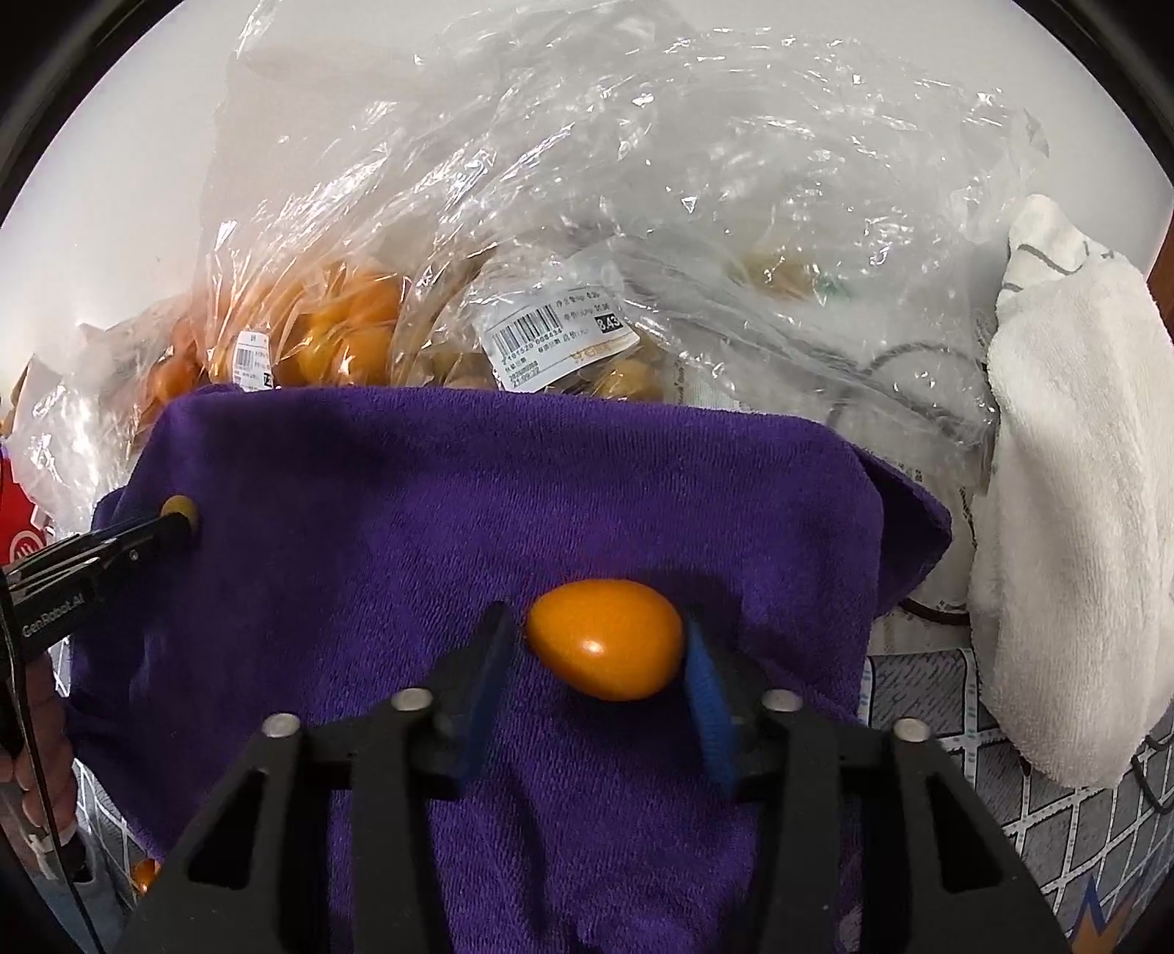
### Does a 5.5 centimeters opening suffice to grasp the orange fruit near column 609, row 637 across its width?
Yes

### What is the depth value of the orange fruit near column 609, row 637, in cm?
9.8 centimeters

